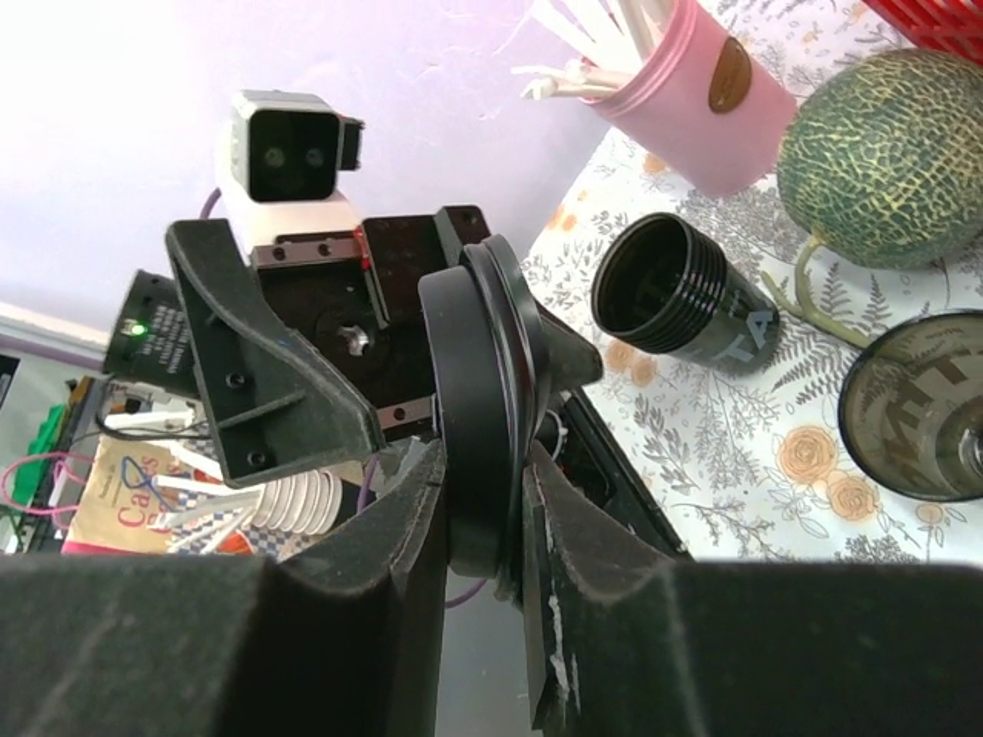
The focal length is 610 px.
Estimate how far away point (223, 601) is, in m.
0.033
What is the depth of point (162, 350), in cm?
28.2
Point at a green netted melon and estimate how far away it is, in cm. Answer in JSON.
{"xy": [882, 149], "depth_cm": 30.5}
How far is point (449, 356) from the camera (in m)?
0.124
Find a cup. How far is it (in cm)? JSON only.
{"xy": [664, 310], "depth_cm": 37.3}
